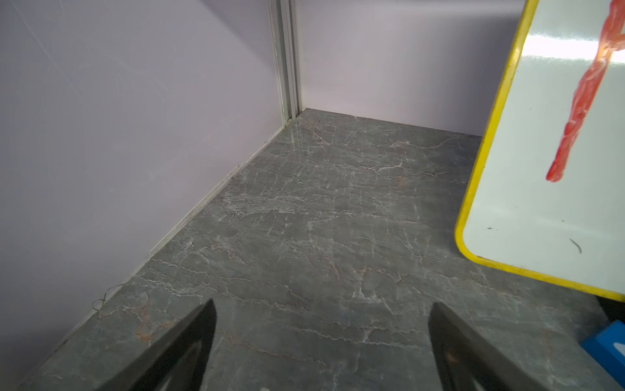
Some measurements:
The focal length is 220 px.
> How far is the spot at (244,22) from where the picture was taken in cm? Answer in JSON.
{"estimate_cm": 32.4}
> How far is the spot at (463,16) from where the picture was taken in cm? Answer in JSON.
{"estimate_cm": 30.2}
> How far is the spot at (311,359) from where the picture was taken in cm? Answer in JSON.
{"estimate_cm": 16.0}
